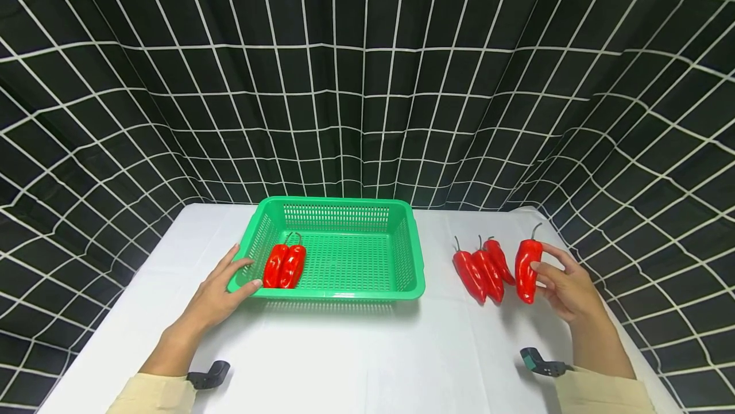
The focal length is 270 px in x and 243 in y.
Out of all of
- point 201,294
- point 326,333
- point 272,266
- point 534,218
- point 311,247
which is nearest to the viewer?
point 201,294

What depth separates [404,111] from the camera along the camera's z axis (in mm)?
551

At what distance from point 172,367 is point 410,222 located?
46.9 centimetres

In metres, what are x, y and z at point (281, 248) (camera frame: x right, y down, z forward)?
(-0.177, 0.102, 0.604)

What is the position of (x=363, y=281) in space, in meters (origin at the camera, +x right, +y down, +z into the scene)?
(0.004, 0.178, 0.589)

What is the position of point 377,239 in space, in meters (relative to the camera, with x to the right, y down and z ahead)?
(0.040, 0.090, 0.672)

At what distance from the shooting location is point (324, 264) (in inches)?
24.13

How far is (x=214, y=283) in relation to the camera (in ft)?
1.472

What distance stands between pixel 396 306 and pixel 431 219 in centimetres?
28.0

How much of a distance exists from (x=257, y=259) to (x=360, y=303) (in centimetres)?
22.8

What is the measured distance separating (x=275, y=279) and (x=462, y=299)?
389 mm

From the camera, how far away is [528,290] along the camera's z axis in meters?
0.441

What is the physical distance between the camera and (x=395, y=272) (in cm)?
59.6

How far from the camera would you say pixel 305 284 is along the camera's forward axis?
1.900ft

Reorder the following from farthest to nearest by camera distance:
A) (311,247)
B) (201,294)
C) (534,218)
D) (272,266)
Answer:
(534,218) → (311,247) → (272,266) → (201,294)

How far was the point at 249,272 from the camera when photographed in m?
0.511

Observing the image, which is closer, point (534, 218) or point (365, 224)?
point (365, 224)

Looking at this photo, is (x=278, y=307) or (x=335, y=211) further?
(x=335, y=211)

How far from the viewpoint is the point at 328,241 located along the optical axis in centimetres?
65.9

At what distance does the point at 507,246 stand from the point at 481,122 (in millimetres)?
335

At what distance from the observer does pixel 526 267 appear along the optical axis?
45.9 cm

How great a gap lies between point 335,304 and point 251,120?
0.447 meters

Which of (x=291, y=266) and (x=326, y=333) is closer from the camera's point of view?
(x=326, y=333)
